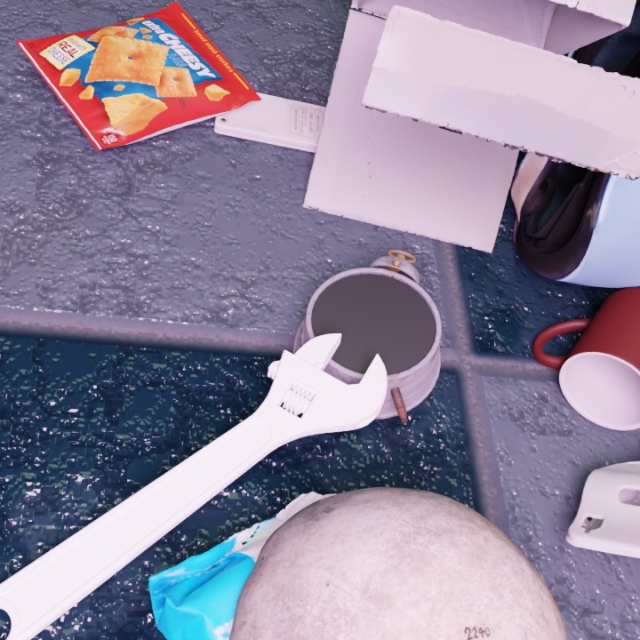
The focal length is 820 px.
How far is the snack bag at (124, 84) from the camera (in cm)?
65.3
